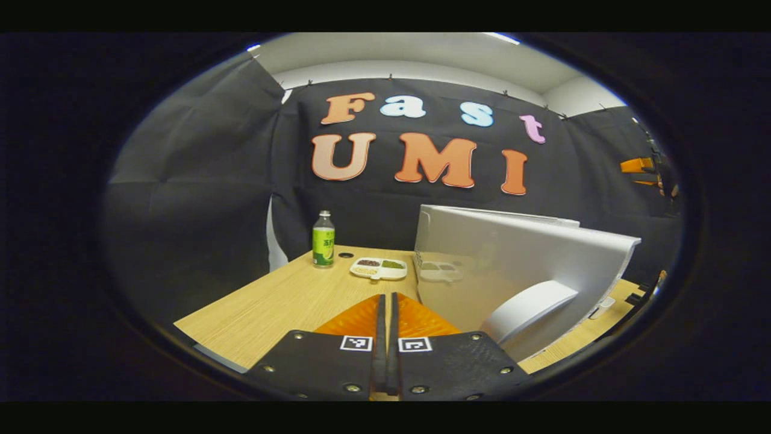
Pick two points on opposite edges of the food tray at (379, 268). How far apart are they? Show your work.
True size ≈ 17.6 cm
Opposite edges: (350, 267), (407, 269)
Size in pixels = √((407 − 350)² + (269 − 267)²) = 57 px
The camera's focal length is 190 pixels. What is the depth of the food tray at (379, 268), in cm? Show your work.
Distance from the camera = focal length × true size ÷ size in pixels = 190 × 17.6 ÷ 57 = 58.7 cm
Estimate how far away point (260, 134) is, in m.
0.774
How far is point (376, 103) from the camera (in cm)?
85.0
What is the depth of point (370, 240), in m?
0.929
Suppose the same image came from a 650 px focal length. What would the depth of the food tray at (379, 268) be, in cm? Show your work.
Distance from the camera = focal length × true size ÷ size in pixels = 650 × 17.6 ÷ 57 = 200.7 cm
